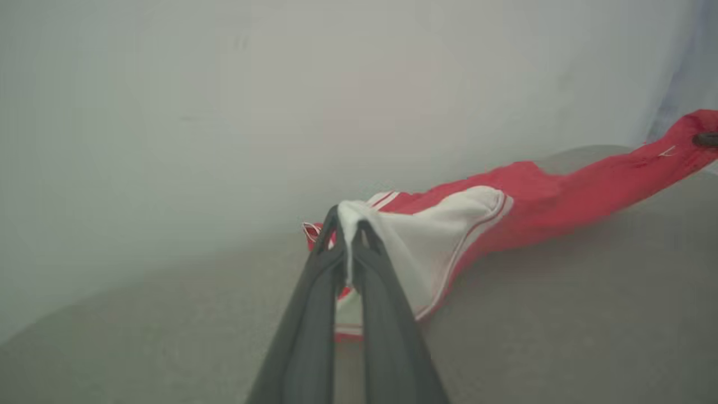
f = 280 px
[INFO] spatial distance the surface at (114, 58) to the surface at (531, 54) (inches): 29
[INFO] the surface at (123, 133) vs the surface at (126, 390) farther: surface at (123, 133)
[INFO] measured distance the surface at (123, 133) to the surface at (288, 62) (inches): 11
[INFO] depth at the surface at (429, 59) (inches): 20
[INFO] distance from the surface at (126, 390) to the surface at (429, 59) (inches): 24
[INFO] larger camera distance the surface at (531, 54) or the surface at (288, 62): surface at (531, 54)
